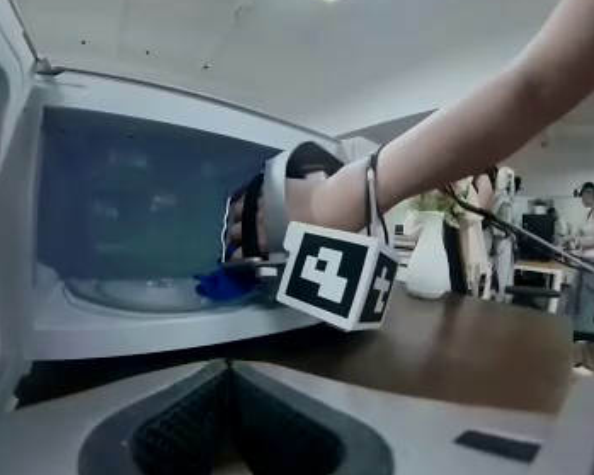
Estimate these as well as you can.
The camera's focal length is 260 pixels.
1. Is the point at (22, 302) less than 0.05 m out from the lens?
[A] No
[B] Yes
A
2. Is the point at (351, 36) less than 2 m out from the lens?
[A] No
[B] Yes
A
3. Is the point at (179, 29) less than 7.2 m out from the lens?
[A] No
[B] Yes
B
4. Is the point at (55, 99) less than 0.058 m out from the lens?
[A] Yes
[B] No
B
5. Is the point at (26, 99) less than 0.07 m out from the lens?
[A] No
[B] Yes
A
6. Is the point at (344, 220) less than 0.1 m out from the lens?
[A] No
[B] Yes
A
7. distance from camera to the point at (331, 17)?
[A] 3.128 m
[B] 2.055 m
A
